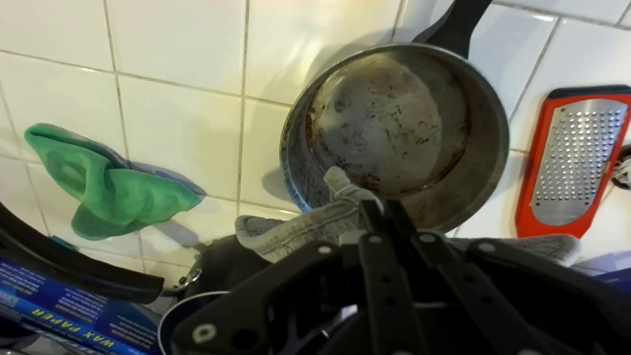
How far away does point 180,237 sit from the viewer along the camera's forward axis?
0.41m

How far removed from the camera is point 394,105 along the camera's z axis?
30.4cm

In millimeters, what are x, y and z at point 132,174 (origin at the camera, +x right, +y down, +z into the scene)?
(-177, -6, 345)

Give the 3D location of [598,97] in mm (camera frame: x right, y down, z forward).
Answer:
(215, -64, 278)

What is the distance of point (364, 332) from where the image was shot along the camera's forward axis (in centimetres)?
8.5

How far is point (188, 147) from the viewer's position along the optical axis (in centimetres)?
34.7

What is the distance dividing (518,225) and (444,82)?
162 millimetres

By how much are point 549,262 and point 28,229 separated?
33.5cm

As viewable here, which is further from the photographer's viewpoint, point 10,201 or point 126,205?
point 10,201

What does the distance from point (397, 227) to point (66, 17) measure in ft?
1.05

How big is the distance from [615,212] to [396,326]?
1.203 ft

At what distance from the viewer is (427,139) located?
31.8cm

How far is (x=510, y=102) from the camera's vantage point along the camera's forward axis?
0.966ft

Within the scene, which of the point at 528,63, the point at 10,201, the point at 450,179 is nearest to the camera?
the point at 528,63

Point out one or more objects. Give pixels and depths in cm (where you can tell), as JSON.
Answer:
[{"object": "towel", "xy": [305, 229]}, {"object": "pot", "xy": [389, 118], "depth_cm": 31.0}]

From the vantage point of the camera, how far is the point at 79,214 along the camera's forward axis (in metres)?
0.33

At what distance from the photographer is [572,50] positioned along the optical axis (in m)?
0.27

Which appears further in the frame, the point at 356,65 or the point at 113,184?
the point at 113,184
